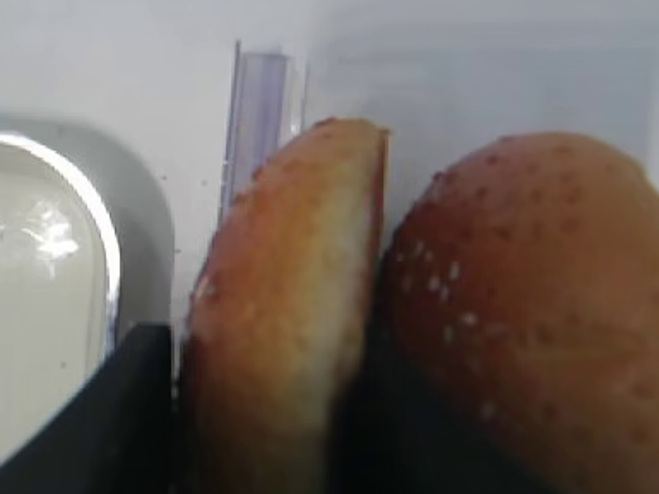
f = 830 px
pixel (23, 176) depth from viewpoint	18.6 cm
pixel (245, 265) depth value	10.5 cm
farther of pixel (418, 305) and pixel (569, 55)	Pixel (569, 55)
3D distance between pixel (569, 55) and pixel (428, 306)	9.3 cm
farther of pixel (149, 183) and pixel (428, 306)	Pixel (149, 183)
